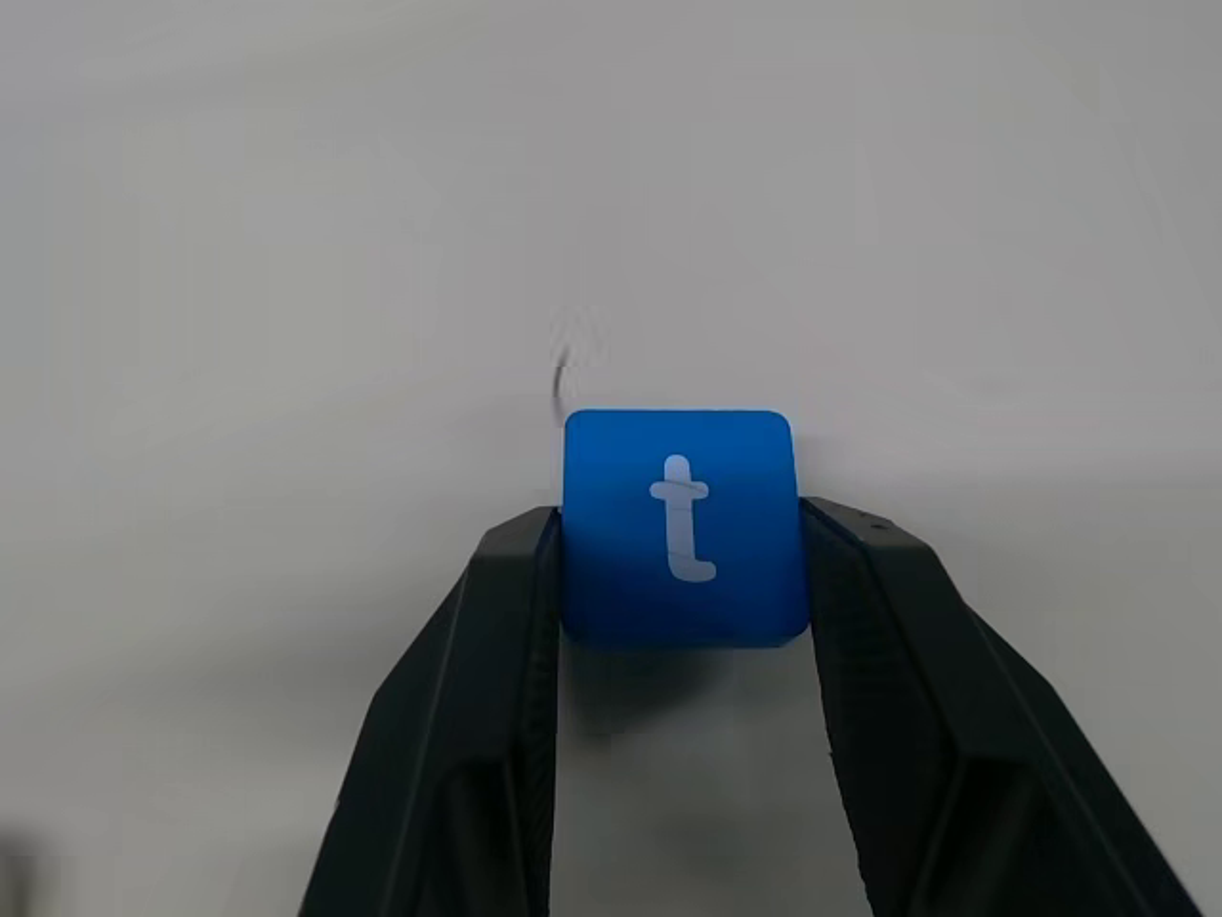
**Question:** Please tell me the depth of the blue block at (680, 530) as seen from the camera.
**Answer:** 9.4 centimeters.

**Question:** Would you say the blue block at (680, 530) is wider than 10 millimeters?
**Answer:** Yes.

